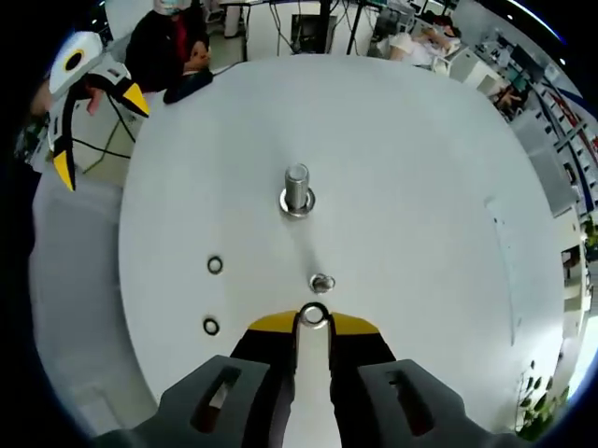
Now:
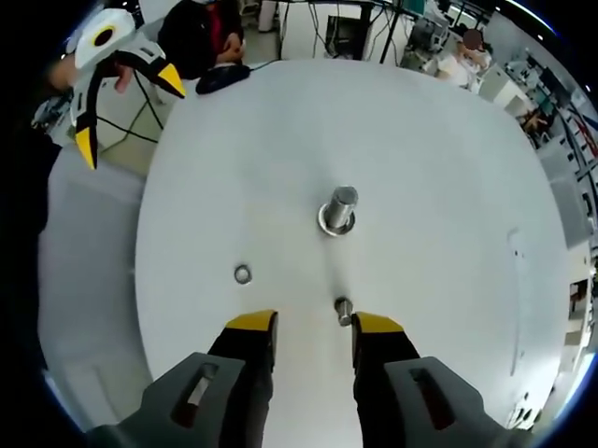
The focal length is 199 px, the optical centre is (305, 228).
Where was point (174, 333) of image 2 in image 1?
[160, 333]
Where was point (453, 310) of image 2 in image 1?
[436, 280]
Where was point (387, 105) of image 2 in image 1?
[346, 90]
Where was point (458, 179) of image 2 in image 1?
[425, 152]
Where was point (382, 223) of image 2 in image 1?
[347, 201]
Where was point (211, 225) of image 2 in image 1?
[184, 223]
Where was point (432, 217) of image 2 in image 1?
[399, 189]
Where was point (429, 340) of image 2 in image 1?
[414, 313]
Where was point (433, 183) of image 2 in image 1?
[397, 158]
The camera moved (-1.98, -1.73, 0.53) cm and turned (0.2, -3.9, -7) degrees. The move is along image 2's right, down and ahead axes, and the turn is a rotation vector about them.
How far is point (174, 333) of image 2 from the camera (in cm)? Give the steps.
Match in image 1: (160, 333)
Lens distortion: too large to triangulate
Depth: about 16.0 cm
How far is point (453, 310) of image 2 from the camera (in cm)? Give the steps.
Match in image 1: (436, 280)
Lens distortion: too large to triangulate
Depth: about 17.1 cm
